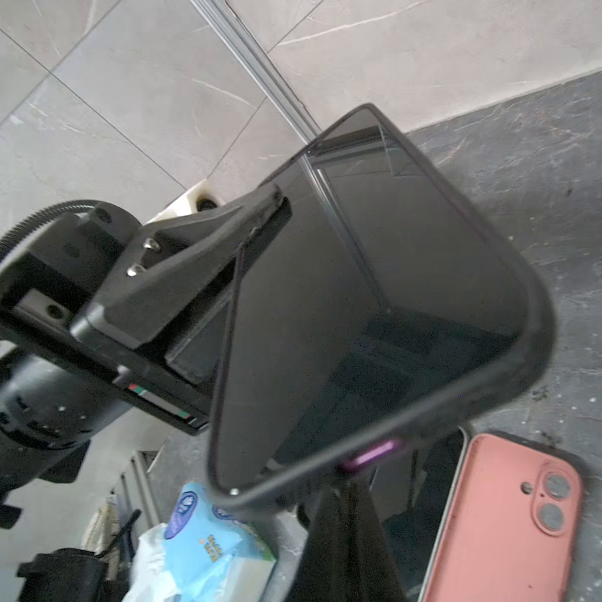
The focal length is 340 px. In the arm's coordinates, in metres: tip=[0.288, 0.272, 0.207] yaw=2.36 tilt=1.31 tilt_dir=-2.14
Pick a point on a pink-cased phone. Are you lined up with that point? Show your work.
Pink-cased phone: at (502, 559)
Where the gripper would land, going straight down: (542, 583)
Error right in the picture ≈ -0.020 m
Error up in the picture ≈ 0.012 m
Picture right, in the arm's axes = (cos(yaw), sin(yaw)) = (cos(2.36), sin(2.36)) = (-0.710, 0.704)
Picture up, in the arm's axes = (-sin(yaw), cos(yaw)) = (-0.704, -0.710)
Move = error right · picture right + error up · picture up = -0.020 · (-0.710, 0.704) + 0.012 · (-0.704, -0.710) = (0.006, -0.023) m
Goal = tip + move = (0.288, 0.272) + (0.006, -0.023) = (0.294, 0.249) m
Distance to move = √(0.006² + (-0.023)²) = 0.024 m
Lined up (within 0.02 m)? 0.024 ≥ 0.02, so no
